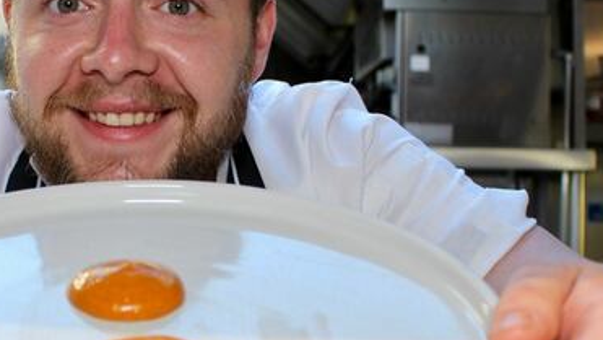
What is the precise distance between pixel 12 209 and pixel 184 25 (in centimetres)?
65

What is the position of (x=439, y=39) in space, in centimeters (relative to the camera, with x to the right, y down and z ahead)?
(52, -50, 369)

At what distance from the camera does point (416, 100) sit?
368 centimetres

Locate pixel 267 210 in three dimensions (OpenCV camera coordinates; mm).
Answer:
(-27, 32, 725)

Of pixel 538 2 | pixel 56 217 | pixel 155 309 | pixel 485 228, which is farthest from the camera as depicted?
pixel 538 2

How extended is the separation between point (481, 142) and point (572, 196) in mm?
401

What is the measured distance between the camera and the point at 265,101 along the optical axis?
1.64 meters

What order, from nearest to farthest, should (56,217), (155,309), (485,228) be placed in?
(155,309)
(56,217)
(485,228)

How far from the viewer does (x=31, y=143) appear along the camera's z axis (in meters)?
1.36

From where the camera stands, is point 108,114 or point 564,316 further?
point 108,114

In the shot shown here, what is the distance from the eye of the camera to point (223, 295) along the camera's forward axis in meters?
0.62

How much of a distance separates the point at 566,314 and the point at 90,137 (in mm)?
848

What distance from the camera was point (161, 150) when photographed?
133cm

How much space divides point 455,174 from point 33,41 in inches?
25.5

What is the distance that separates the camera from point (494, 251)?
1.25 metres

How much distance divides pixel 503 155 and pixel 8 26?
2428 millimetres

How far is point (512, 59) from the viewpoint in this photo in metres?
3.73

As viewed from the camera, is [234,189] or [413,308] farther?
[234,189]

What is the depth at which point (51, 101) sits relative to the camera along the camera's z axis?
128 cm

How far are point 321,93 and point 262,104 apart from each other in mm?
115

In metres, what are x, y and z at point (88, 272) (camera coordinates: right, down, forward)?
(-0.15, 0.07, 0.62)

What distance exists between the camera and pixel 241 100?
143cm

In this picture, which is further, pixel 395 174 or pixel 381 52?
pixel 381 52
